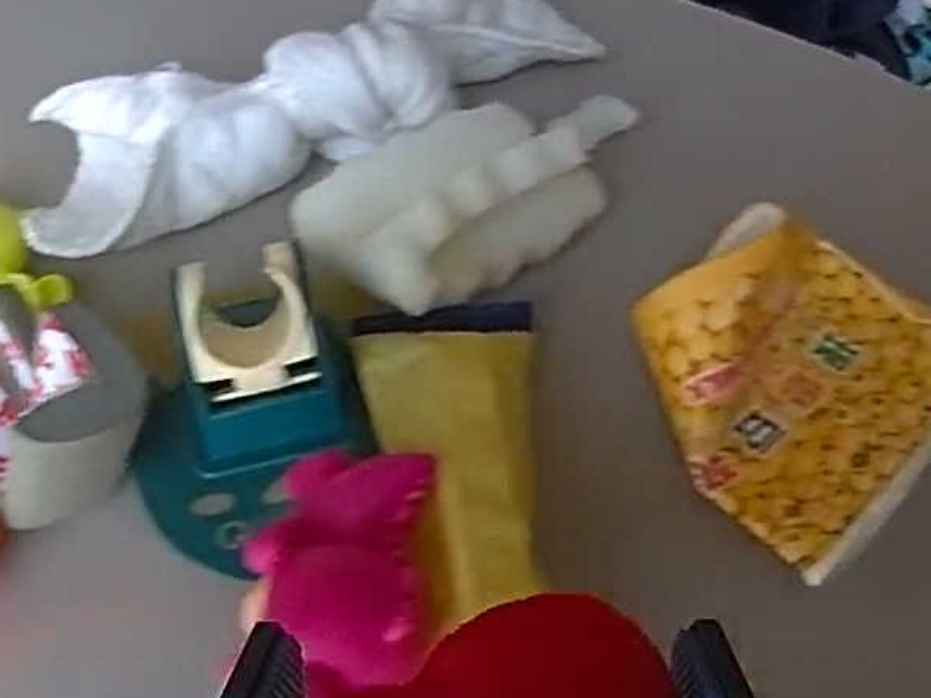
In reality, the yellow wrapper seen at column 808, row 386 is 7.7 centimeters wide.
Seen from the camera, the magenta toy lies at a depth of 18.7 centimeters.
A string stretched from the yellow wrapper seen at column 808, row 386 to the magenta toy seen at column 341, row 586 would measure 13.2 centimeters.
